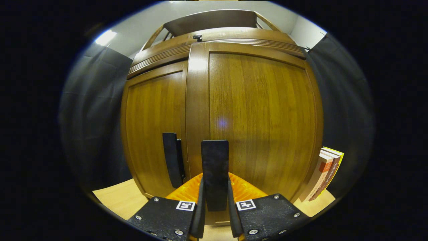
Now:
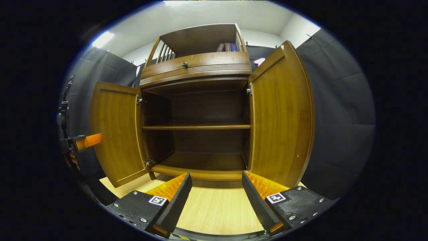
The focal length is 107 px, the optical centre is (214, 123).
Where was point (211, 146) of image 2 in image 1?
hidden
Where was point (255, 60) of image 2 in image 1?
hidden
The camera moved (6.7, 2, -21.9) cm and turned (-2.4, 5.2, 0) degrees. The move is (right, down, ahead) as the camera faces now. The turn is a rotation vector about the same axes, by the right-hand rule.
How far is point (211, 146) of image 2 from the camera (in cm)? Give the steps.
In image 1: hidden, so can't triangulate
Depth ≈ 79.5 cm
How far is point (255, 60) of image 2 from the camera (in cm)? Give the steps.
In image 1: hidden, so can't triangulate
Depth ≈ 86.3 cm
